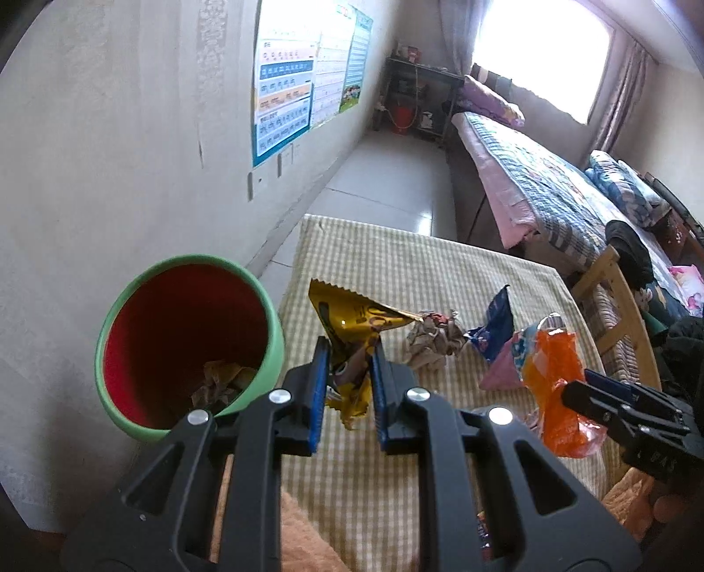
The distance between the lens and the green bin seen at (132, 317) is 28.1 cm.
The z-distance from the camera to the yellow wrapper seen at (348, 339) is 11.5 cm.
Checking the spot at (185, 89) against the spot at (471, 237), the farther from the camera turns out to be the spot at (471, 237).
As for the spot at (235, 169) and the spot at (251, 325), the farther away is the spot at (235, 169).
